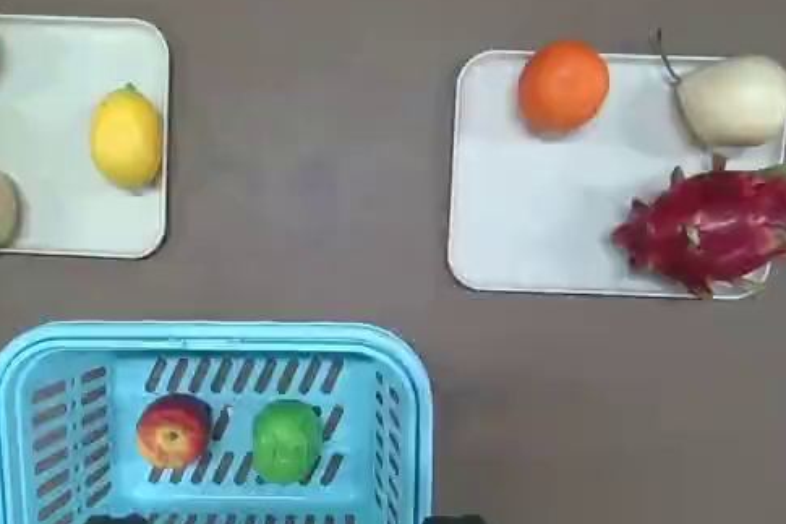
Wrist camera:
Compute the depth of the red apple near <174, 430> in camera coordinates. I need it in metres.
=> 0.566 metres
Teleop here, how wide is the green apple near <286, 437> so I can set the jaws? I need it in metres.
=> 0.068 metres
